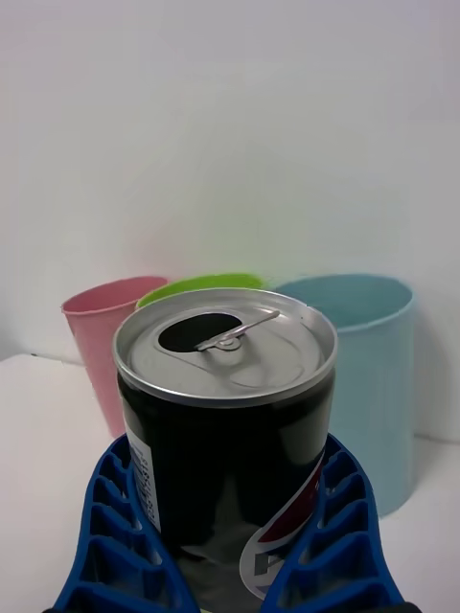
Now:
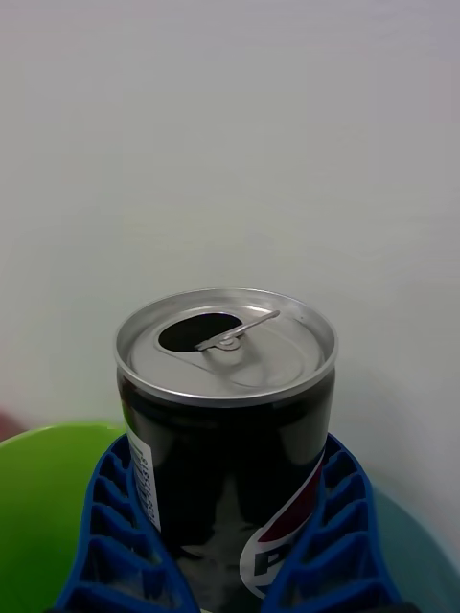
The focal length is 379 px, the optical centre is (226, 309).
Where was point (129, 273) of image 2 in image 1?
[263, 176]
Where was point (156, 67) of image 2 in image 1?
[288, 73]
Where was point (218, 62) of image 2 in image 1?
[316, 69]
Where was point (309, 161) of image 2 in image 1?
[354, 110]
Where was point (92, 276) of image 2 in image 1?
[242, 180]
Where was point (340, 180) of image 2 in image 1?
[368, 118]
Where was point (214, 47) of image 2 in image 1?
[314, 63]
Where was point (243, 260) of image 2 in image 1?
[322, 162]
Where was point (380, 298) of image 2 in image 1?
[387, 174]
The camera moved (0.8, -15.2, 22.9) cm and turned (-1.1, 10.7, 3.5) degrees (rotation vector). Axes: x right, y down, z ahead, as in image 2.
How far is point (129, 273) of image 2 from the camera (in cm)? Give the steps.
Same point in image 1: (263, 176)
Lens distortion: small
With the camera's turn undone = (263, 176) rotated by (1.1, -10.7, -3.5) degrees = (184, 168)
Shift in y = 168 − 273 = -105 px
Pixels from centre = 168 − 309 = -141 px
Depth = (focal length × move down − pixels from centre × move ahead) / shift = (379 × (-15.2) − (-141) × 22.9) / (-105) = (-5760.8 − (-3228.9)) / (-105) = -2531.9 / (-105) = 24.1 cm
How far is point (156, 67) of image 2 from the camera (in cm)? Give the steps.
Same point in image 1: (288, 73)
Lens distortion: small
With the camera's turn undone = (288, 73) rotated by (1.1, -10.7, -3.5) degrees = (202, 64)
Shift in x = 202 − 156 = 46 px
Pixels from centre = 202 − 226 = -24 px
Depth = (focal length × move right − pixels from centre × move ahead) / shift = (379 × 0.8 − (-24) × 22.9) / 46 = (303.2 − (-549.6)) / 46 = 852.8 / 46 = 18.5 cm
